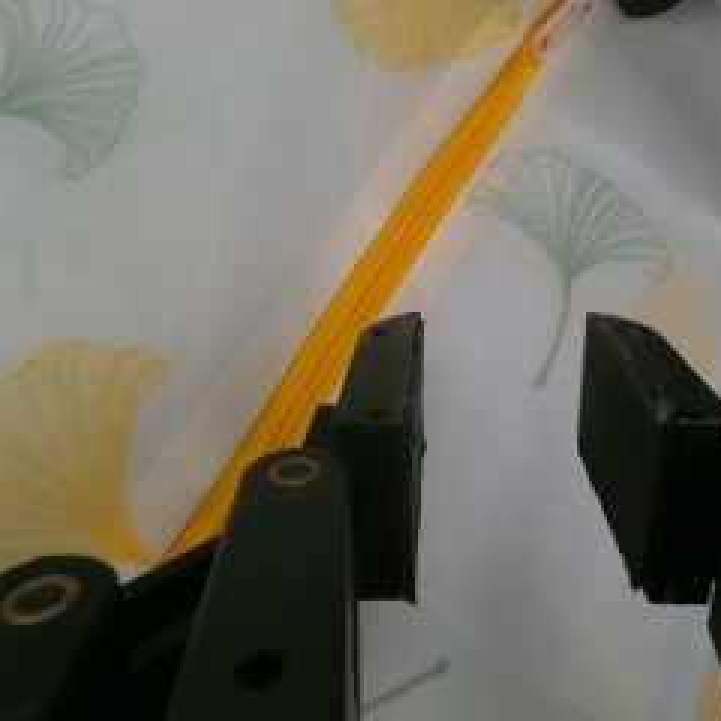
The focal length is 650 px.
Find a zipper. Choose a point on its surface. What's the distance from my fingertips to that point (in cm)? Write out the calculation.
Where the fingertips would meet: at (497, 372), depth ≈ 11.2 cm
Zipper: at (316, 371), depth ≈ 13.6 cm
Forward = object depth - fingertip depth = 13.6 - 11.2 = 2.4 cm
Right of the fingertips ≈ -3.5 cm
Down from the fingertips ≈ 0.0 cm
Distance = √(forward² + right² + down²) = √(2.4² + (-3.5)² + 0.0²) = 4.2 cm
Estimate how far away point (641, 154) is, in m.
0.19
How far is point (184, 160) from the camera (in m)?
0.14
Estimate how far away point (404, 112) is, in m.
0.17
